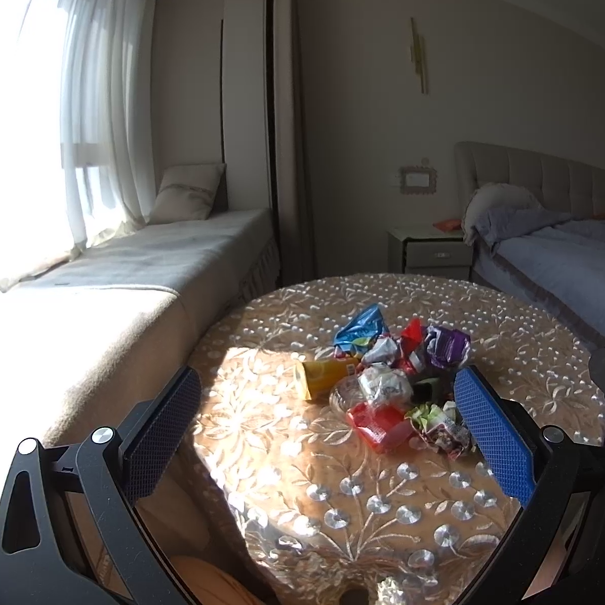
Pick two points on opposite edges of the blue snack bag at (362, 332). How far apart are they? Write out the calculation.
Real span: about 7.8 cm
Edge pixels: (341, 350), (382, 316)
Span in pixels = sqrt((382 - 341)^2 + (350 - 316)^2) = 53 px
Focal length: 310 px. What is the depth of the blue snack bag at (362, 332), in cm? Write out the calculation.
Depth = focal length * real span / span in pixels = 310 * 7.8 / 53 = 45.6 cm
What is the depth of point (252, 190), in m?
1.589
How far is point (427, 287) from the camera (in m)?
0.776
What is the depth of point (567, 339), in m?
0.485
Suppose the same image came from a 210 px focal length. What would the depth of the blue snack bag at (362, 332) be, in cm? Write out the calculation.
Depth = focal length * real span / span in pixels = 210 * 7.8 / 53 = 30.9 cm
